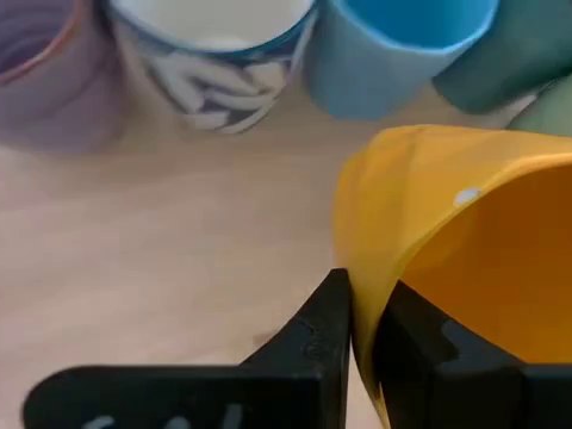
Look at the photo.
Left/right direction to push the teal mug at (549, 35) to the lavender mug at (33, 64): left.
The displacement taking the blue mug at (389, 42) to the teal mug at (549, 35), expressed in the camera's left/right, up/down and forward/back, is 86 millimetres right, 15 millimetres up and 24 millimetres forward.
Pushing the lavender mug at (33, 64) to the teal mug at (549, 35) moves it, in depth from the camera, farther
